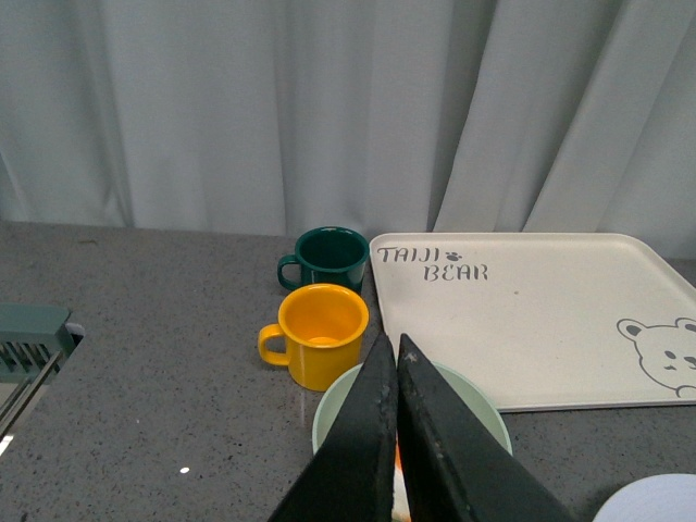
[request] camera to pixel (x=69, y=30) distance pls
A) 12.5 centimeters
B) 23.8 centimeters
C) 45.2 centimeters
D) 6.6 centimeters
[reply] C
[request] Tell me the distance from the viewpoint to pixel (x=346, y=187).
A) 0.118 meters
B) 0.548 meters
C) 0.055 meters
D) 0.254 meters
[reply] B
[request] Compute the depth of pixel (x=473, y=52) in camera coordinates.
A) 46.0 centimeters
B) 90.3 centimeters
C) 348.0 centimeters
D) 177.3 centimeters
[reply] A
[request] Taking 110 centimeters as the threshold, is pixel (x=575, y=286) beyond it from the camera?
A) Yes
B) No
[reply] B
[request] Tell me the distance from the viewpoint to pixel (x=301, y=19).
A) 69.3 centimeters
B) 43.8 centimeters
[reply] B
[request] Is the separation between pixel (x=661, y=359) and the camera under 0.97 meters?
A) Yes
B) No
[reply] A
